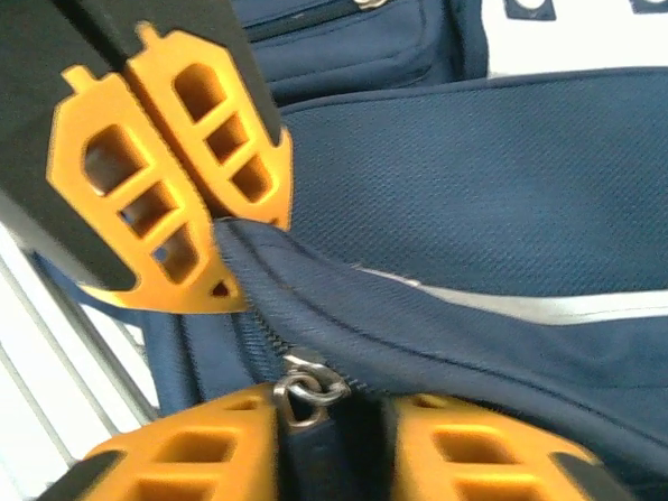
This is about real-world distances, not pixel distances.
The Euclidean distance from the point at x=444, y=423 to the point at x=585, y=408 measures 2.4 centimetres.
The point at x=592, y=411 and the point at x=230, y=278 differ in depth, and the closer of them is the point at x=592, y=411.
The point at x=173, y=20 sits 7.2 centimetres from the camera.
